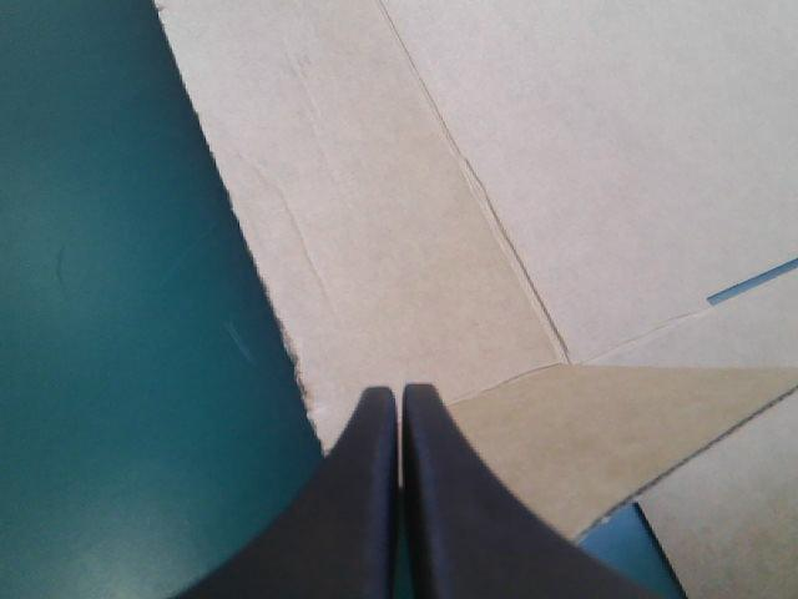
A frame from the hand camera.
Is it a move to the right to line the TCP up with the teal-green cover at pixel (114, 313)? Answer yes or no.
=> no
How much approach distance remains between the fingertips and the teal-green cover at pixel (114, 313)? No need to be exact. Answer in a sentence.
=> To be level with the teal-green cover at pixel (114, 313), the gripper must still advance 0.09 m.
